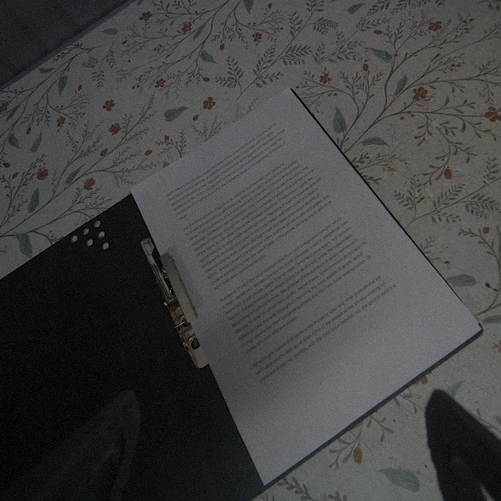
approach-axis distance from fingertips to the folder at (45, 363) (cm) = 15.4
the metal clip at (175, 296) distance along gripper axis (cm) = 17.4
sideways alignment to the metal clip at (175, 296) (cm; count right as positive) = -10.0
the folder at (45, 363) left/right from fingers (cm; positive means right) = -23.6
